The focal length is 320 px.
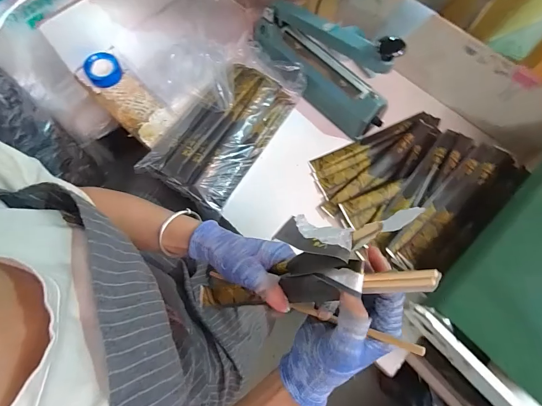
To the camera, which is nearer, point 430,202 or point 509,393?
point 509,393

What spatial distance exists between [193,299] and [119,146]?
67.1 cm

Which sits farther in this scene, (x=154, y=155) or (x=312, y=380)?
(x=154, y=155)

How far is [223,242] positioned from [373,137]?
0.434 metres

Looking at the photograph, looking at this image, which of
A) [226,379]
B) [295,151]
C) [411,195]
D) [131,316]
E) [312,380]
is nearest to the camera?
[131,316]

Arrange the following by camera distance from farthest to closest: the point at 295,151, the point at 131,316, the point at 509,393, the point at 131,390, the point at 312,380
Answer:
the point at 295,151
the point at 509,393
the point at 312,380
the point at 131,316
the point at 131,390

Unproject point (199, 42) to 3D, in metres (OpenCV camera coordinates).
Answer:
(-0.139, -0.311, 0.605)

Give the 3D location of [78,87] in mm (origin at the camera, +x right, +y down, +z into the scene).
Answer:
(-513, -307, 835)

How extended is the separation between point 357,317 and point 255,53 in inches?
22.74

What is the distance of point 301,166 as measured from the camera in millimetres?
609

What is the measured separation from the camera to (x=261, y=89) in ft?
1.941

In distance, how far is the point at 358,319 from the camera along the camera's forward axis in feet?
0.771

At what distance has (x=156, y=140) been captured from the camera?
614mm

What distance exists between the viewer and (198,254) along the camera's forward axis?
13.69 inches

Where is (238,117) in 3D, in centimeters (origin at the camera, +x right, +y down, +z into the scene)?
(-6.0, -15.7, 57.2)

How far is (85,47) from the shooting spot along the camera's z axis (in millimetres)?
652

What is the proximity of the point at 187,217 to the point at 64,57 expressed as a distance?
0.520m

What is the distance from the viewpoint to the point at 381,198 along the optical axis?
559 mm

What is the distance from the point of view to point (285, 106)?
613 mm

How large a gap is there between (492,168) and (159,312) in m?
0.567

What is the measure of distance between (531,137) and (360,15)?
411mm

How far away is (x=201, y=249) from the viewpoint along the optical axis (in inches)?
13.51

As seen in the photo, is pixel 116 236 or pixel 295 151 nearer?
pixel 116 236
